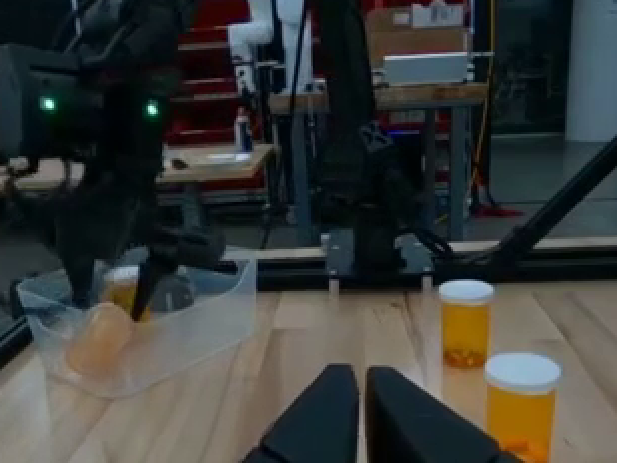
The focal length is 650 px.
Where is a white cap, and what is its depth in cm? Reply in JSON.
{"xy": [517, 371], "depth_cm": 40.4}
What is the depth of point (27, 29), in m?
4.827
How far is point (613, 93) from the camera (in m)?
5.061
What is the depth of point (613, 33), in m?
4.952
